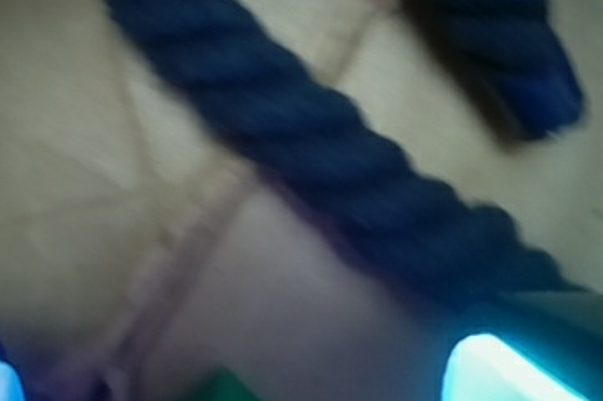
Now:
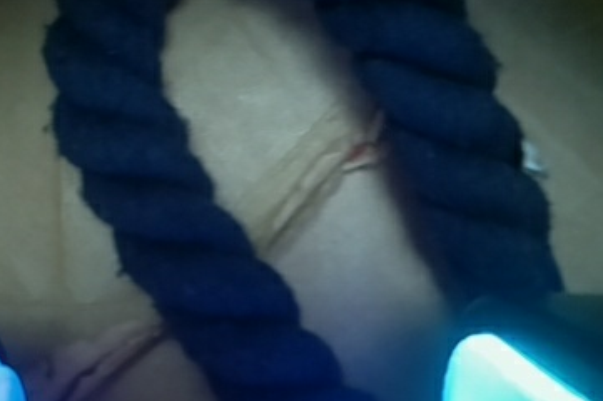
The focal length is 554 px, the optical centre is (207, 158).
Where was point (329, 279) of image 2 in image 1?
[379, 110]
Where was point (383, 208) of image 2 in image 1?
[409, 39]
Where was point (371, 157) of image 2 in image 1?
[393, 0]
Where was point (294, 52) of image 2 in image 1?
out of view
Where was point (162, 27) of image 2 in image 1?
out of view
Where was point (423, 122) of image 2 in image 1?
out of view
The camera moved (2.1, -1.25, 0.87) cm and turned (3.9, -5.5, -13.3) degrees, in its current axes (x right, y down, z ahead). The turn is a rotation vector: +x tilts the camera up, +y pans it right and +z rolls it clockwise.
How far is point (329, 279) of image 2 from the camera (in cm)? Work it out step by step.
In image 1: (379, 110)
Lens distortion: small
Without the rotation = (379, 110) rotated by (-3.9, 5.5, 13.3) degrees = (441, 195)
Shift in x = 441 − 329 = 112 px
Pixels from centre = 441 − 207 = 234 px
Depth = (focal length × move right − pixels from centre × move ahead) / shift = (554 × 2.1 − 234 × 0.87) / 112 = (1163.4 − 203.58) / 112 = 959.82 / 112 = 8.6 cm
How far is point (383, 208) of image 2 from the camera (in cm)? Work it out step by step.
In image 1: (409, 39)
Lens distortion: small
Without the rotation = (409, 39) rotated by (-3.9, 5.5, 13.3) degrees = (488, 131)
Shift in x = 488 − 383 = 105 px
Pixels from centre = 488 − 207 = 281 px
Depth = (focal length × move right − pixels from centre × move ahead) / shift = (554 × 2.1 − 281 × 0.87) / 105 = (1163.4 − 244.47) / 105 = 918.93 / 105 = 8.8 cm
